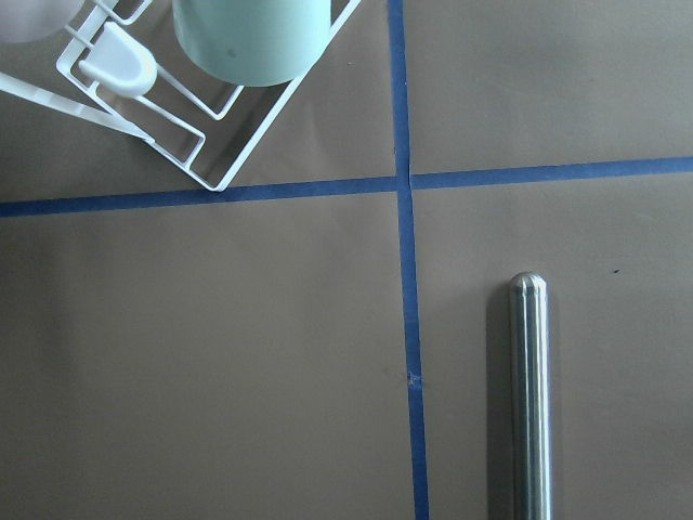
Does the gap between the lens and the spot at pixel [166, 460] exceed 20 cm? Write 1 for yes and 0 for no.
1
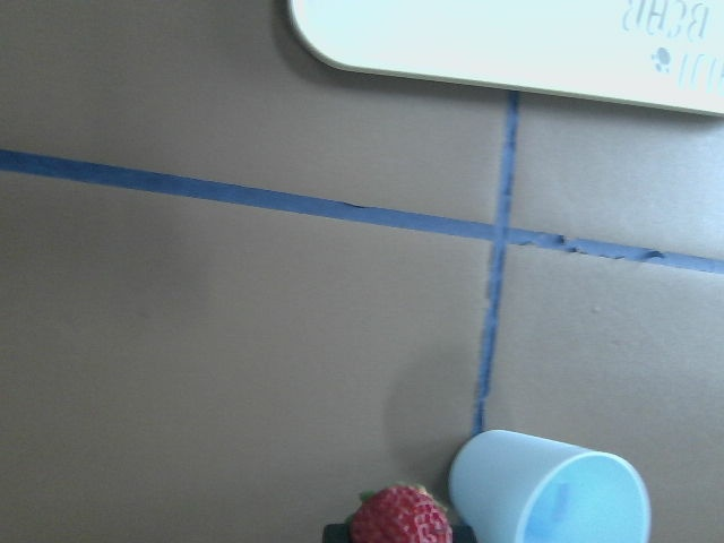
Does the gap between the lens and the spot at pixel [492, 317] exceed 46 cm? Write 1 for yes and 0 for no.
0
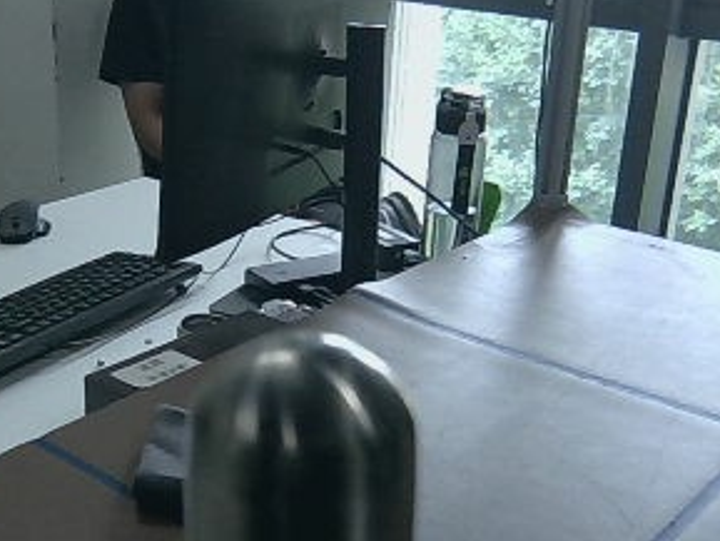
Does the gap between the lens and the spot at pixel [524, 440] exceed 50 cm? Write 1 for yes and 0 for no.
1
